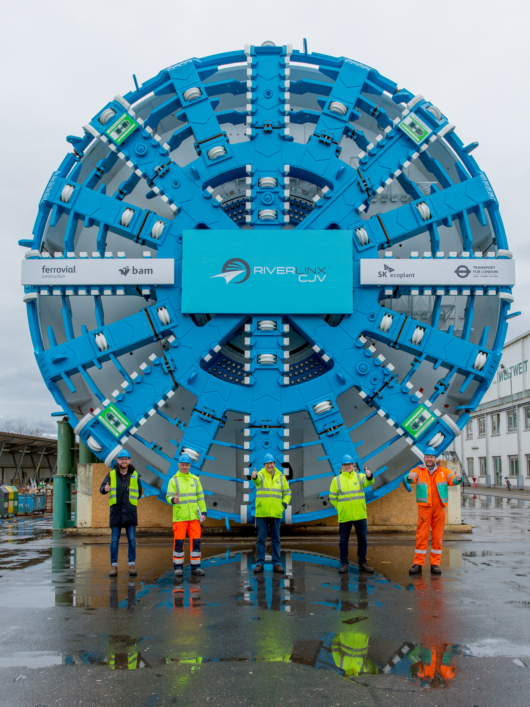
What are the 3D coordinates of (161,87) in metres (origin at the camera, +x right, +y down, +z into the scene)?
(-2.03, -5.19, 11.52)

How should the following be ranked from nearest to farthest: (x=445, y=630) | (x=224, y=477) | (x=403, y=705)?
(x=403, y=705), (x=445, y=630), (x=224, y=477)

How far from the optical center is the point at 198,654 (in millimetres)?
4355

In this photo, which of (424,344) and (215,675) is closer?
(215,675)

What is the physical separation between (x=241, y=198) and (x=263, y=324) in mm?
2773

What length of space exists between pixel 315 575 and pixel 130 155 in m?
8.26

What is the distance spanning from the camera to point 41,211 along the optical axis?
11.4m

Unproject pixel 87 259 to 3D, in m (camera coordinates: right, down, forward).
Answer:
(-3.31, -1.76, 11.01)

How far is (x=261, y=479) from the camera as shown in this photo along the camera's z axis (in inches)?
321

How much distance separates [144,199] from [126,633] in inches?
358

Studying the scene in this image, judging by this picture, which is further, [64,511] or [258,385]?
[64,511]

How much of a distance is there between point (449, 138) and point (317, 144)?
261 cm

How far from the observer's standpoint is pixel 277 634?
4793 millimetres

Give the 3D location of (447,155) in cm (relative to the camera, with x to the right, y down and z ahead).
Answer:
(359, -389, 1159)

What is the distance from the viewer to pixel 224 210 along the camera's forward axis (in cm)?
1189

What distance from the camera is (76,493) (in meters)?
12.2

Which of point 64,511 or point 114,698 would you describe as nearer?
point 114,698

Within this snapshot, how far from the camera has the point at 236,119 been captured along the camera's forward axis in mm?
11914

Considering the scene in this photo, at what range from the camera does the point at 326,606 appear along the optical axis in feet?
19.0

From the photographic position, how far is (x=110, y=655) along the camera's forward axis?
436 centimetres

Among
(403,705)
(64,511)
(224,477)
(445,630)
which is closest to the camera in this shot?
(403,705)

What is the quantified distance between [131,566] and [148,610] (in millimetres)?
1974

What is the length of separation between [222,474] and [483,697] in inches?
326
